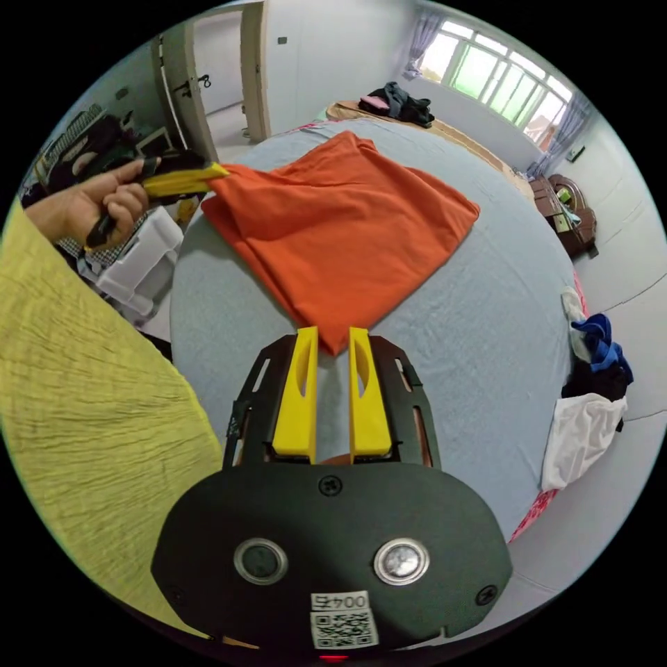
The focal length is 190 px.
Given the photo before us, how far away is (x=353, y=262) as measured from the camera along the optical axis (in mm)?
337

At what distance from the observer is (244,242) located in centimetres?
31.1

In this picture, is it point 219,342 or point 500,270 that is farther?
point 500,270

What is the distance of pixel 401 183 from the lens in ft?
1.319

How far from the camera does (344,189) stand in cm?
38.1

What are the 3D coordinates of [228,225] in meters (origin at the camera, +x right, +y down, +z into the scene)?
(-0.221, -0.231, 0.324)

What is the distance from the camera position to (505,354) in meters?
0.359

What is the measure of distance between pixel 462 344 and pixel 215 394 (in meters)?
0.471

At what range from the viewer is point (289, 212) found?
345 mm

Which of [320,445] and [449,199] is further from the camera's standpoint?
[449,199]

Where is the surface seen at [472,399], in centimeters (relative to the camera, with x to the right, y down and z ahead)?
(27.8, 12.6, 32.3)

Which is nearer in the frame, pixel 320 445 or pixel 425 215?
pixel 320 445

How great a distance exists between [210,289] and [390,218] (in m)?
0.403

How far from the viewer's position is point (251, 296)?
31.6 centimetres

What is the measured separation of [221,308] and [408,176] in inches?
22.13

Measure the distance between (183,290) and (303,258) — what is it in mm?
249

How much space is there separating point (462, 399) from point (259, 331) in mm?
400

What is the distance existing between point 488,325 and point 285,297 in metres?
0.446

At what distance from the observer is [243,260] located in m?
0.329

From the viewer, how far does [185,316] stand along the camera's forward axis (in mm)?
292

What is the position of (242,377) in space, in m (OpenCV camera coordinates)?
(-0.150, 0.065, 0.286)
